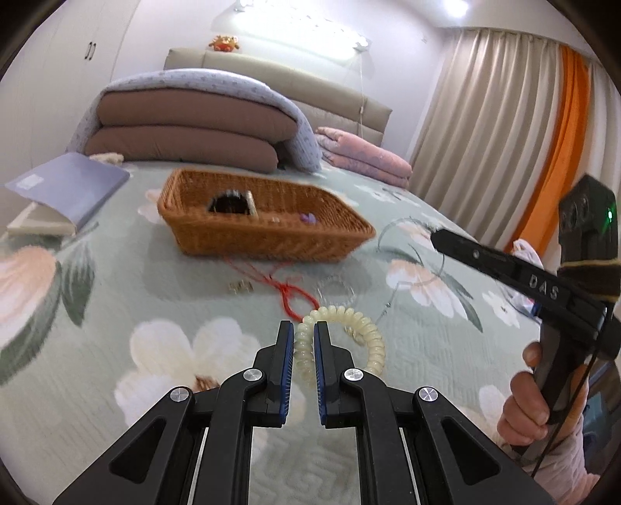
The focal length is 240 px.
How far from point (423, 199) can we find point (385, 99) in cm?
104.9

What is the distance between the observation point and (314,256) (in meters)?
0.330

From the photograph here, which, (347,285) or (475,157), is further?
(475,157)

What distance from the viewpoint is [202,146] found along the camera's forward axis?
0.573m

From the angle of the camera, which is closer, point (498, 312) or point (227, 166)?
point (498, 312)

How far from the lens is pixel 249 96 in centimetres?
56.4

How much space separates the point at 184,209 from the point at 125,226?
102mm

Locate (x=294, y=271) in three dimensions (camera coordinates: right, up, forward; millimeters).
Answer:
(-15, -7, 305)

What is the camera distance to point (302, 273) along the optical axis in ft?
1.011

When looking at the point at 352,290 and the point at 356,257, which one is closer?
the point at 352,290

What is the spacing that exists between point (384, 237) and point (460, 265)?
25.6cm

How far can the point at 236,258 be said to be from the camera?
0.943 ft

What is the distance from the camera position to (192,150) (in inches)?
22.27

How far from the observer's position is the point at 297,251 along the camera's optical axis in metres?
0.311

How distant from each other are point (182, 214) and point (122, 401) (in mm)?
175

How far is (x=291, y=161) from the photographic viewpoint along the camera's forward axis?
840 mm

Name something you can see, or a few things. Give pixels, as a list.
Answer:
- cream coiled spiral bracelet [365,334]
- coil bracelet [342,342]

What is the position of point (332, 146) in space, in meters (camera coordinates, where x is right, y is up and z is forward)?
(0.161, 0.712, 1.304)
